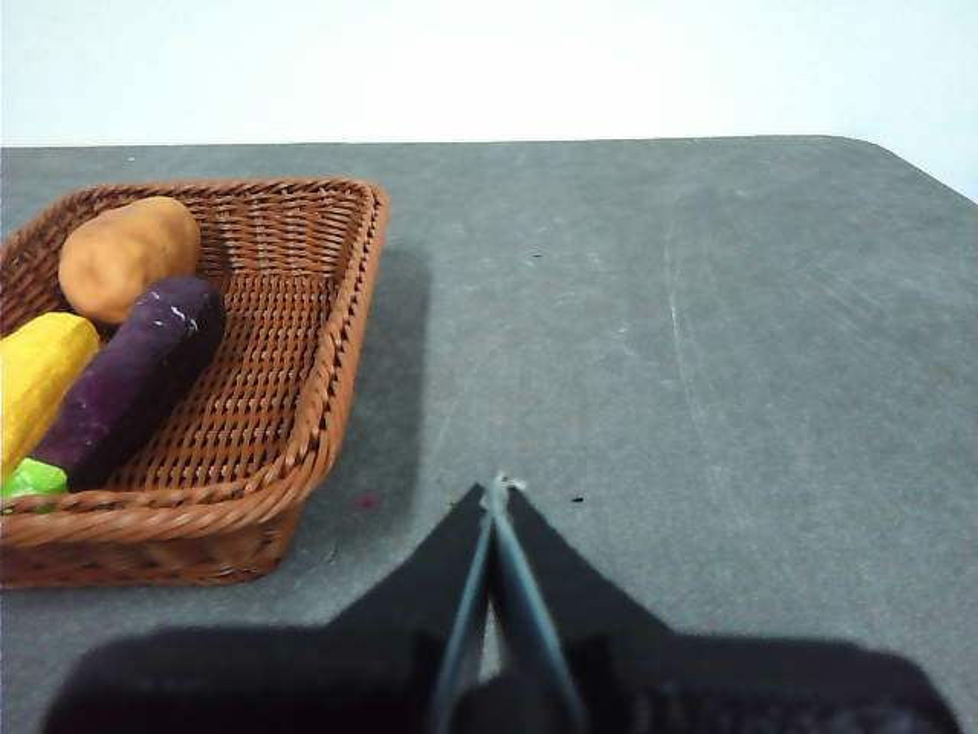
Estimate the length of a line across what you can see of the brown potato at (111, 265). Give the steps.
True span ≈ 7.9 cm
Edges: (66, 297), (190, 212)
Span in the image = √((190 − 66)² + (297 − 212)²) = 150 px
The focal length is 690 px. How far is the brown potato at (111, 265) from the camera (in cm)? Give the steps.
Distance = focal length × true span / span in the image = 690 × 7.9 / 150 = 36.3 cm
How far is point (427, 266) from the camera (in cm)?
46.9
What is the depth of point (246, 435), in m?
0.309
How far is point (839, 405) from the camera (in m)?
0.345
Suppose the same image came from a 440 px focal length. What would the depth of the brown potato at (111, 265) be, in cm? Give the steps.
Distance = focal length × true span / span in the image = 440 × 7.9 / 150 = 23.2 cm
